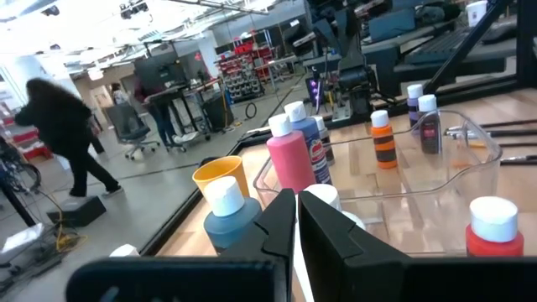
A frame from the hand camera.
**Question:** In standard pixel coordinates, does the blue bottle at (303, 122) have a smaller x-coordinate than the white cap at (495, 212)?
**Answer:** yes

**Question:** In standard pixel coordinates, does the white cap at (495, 212) have a larger x-coordinate than the blue bottle at (303, 122)?
**Answer:** yes

